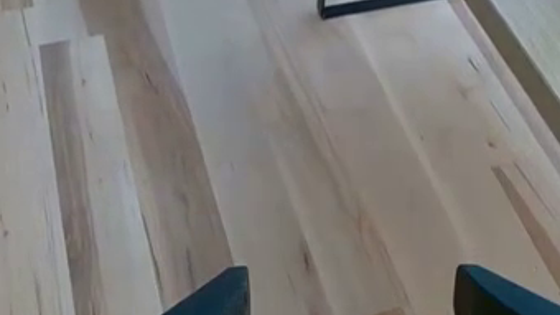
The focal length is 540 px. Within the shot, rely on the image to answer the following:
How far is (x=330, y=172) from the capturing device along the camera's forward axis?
342mm

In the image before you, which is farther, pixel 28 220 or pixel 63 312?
pixel 28 220

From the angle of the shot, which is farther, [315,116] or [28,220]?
[315,116]

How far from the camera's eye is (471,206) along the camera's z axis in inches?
13.12

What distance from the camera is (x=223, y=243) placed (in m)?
0.311

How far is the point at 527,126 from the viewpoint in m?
0.373

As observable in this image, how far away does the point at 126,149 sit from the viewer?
34.4 centimetres

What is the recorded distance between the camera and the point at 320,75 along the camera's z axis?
388 mm

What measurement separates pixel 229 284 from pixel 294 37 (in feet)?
1.092

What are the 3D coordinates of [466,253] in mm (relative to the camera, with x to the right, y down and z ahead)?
(114, 58, 315)

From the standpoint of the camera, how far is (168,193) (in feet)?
1.076

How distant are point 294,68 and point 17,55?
0.628ft

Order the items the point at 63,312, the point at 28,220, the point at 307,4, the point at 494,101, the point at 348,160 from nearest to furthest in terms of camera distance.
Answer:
the point at 63,312 → the point at 28,220 → the point at 348,160 → the point at 494,101 → the point at 307,4

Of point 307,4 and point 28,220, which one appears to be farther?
point 307,4

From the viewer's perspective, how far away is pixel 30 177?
329mm

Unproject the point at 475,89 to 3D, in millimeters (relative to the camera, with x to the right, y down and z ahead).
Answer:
(144, -49, 389)

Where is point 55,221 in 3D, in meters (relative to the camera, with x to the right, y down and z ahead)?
(-0.129, 0.038, 0.313)

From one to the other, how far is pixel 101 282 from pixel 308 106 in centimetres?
17.5

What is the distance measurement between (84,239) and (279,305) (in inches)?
4.62

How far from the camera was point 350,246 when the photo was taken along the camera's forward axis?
314 millimetres

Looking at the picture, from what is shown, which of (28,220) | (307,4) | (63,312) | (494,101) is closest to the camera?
(63,312)

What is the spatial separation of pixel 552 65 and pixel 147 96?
256mm

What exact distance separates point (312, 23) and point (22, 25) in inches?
8.26
